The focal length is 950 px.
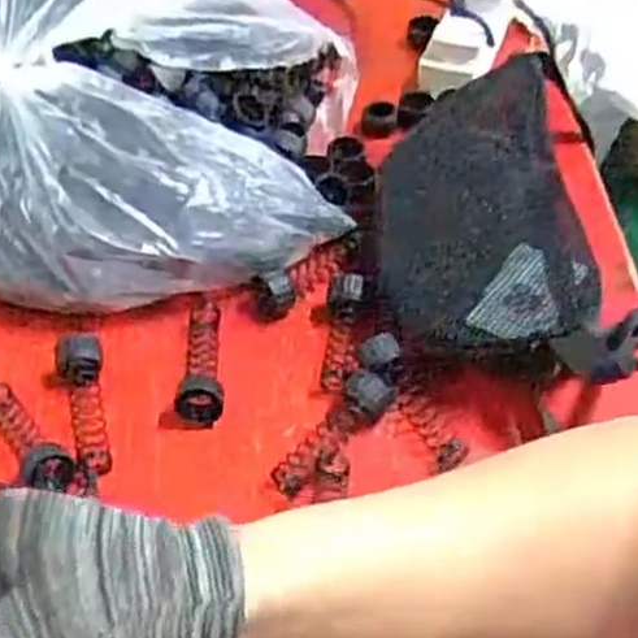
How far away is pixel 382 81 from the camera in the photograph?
3.084 ft

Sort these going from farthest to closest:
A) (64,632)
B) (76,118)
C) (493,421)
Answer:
(76,118) → (493,421) → (64,632)

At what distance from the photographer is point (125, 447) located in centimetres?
60.1

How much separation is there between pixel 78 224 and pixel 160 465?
17.1cm

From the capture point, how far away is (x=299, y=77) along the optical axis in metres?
0.816

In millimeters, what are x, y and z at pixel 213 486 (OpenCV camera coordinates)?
(-66, 104, 584)

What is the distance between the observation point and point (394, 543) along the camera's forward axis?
0.328 m

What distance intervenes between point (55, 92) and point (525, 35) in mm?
444

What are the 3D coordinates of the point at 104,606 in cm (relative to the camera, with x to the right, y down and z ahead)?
(-6.4, 8.5, 27.7)

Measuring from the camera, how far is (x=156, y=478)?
0.586 metres

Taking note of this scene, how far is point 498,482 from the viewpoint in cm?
35.8

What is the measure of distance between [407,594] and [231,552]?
0.067 m

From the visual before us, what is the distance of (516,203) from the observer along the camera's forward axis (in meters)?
0.680

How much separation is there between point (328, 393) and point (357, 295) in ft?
0.241

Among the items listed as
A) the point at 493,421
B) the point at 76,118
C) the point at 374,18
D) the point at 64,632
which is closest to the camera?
the point at 64,632

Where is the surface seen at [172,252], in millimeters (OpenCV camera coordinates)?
(-99, -44, 643)

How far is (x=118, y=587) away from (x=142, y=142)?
42.3 cm

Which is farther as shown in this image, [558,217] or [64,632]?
[558,217]

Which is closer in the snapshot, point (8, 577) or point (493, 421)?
point (8, 577)

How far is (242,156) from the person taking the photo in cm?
67.4

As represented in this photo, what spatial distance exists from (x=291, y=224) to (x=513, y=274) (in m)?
0.162

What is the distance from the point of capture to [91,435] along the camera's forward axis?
0.607 meters

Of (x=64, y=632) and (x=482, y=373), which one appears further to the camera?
(x=482, y=373)
